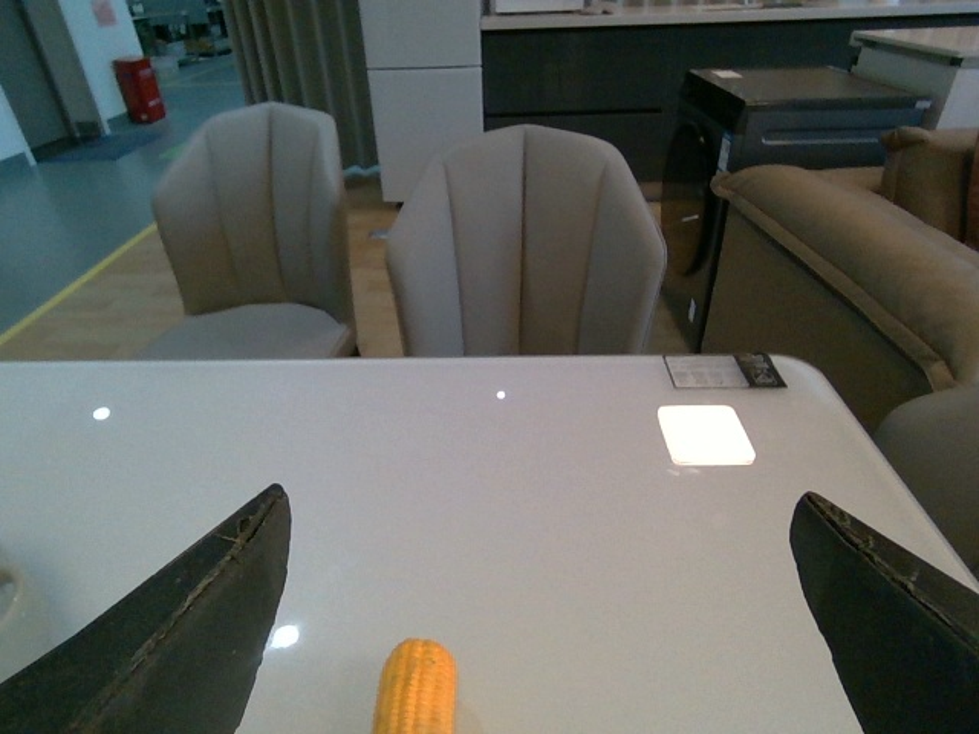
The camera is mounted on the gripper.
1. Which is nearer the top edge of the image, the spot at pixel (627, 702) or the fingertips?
The fingertips are nearer the top of the image than the spot at pixel (627, 702).
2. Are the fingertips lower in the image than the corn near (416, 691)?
No.
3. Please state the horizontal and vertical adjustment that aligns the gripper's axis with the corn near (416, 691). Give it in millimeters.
Shift 52 millimeters to the left and 279 millimeters down.
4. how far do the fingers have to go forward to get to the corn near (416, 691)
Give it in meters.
0.144 meters from the fingertips.
